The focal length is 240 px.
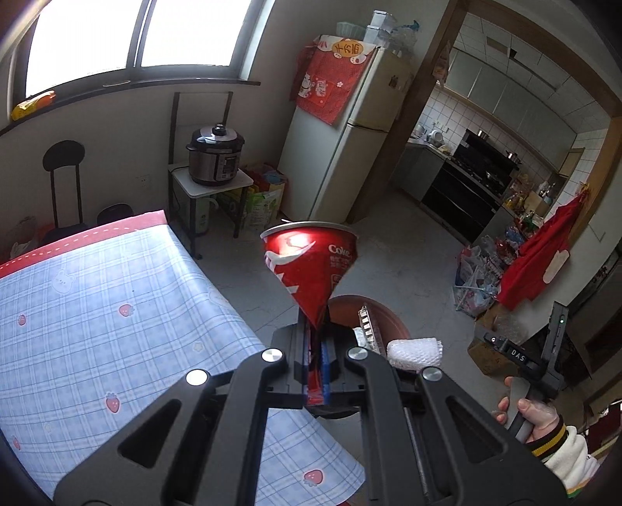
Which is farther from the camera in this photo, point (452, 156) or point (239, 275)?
point (452, 156)

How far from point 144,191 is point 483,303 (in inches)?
102.07

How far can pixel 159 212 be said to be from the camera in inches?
18.55

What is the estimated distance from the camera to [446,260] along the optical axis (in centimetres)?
224.8

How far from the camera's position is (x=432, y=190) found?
9.122 ft

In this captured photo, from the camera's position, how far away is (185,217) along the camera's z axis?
1252mm

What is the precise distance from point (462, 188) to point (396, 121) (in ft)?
5.398

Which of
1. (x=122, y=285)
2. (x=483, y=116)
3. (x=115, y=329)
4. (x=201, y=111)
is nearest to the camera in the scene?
(x=115, y=329)

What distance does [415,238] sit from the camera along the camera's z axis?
2335 millimetres

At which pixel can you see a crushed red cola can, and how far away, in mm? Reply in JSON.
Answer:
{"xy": [311, 269], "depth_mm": 93}

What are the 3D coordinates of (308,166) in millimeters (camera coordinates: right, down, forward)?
(-18, -537, 1499)

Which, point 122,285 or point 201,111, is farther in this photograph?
point 201,111

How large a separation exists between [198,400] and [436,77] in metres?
1.953

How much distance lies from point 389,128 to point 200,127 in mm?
1243

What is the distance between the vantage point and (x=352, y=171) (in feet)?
5.048

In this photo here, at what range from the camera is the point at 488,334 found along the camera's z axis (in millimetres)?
246

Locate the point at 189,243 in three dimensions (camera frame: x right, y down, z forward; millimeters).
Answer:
(-740, -40, 1324)

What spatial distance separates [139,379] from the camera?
0.236m

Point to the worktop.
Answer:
(97,311)
